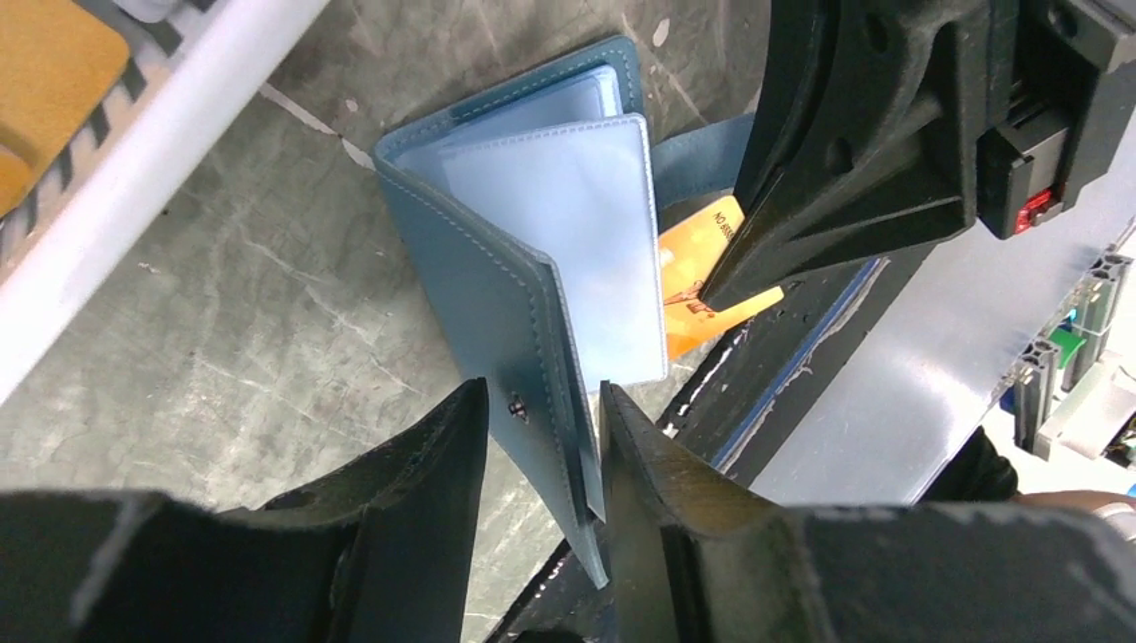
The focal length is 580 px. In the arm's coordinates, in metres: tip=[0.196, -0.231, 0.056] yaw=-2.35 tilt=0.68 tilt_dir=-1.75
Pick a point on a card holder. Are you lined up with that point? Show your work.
Card holder: pixel (509, 308)
Spot straight below the gripper: (462, 315)
Offset right in the image ≈ -0.015 m, after correcting for the viewing angle (in raw pixels, the point is right of the landing spot)
Offset up in the image ≈ 0.035 m
Image right, in the arm's axes = (cos(yaw), sin(yaw)) = (cos(-2.35), sin(-2.35)) = (-0.703, -0.711)
Image up, in the arm's axes = (-sin(yaw), cos(yaw)) = (0.711, -0.703)
Move = offset right * image right + offset up * image up = -0.015 * (-0.703, -0.711) + 0.035 * (0.711, -0.703) = (0.035, -0.014) m
Target = tip + move = (0.196, -0.231) + (0.035, -0.014) = (0.231, -0.245) m
Distance to move = sqrt(0.035^2 + (-0.014)^2) = 0.038 m
Lined up (within 0.02 m)? 0.038 >= 0.02, so no
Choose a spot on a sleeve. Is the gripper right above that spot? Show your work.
Sleeve: pixel (576, 228)
Spot straight below the gripper: (462, 315)
Offset right in the image ≈ 0.023 m
Offset up in the image ≈ 0.034 m
Image right, in the arm's axes = (cos(yaw), sin(yaw)) = (cos(-2.35), sin(-2.35)) = (-0.703, -0.711)
Image up, in the arm's axes = (-sin(yaw), cos(yaw)) = (0.711, -0.703)
Move = offset right * image right + offset up * image up = 0.023 * (-0.703, -0.711) + 0.034 * (0.711, -0.703) = (0.008, -0.040) m
Target = tip + move = (0.196, -0.231) + (0.008, -0.040) = (0.204, -0.271) m
Distance to move = sqrt(0.008^2 + (-0.040)^2) = 0.041 m
Lined up (within 0.02 m)? 0.041 >= 0.02, so no
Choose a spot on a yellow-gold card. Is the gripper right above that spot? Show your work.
Yellow-gold card: pixel (690, 275)
Spot straight below the gripper: (462, 315)
Offset right in the image ≈ 0.064 m
Offset up in the image ≈ 0.012 m
Image right, in the arm's axes = (cos(yaw), sin(yaw)) = (cos(-2.35), sin(-2.35)) = (-0.703, -0.711)
Image up, in the arm's axes = (-sin(yaw), cos(yaw)) = (0.711, -0.703)
Move = offset right * image right + offset up * image up = 0.064 * (-0.703, -0.711) + 0.012 * (0.711, -0.703) = (-0.036, -0.054) m
Target = tip + move = (0.196, -0.231) + (-0.036, -0.054) = (0.160, -0.285) m
Distance to move = sqrt((-0.036)^2 + (-0.054)^2) = 0.065 m
Lined up (within 0.02 m)? 0.065 >= 0.02, so no
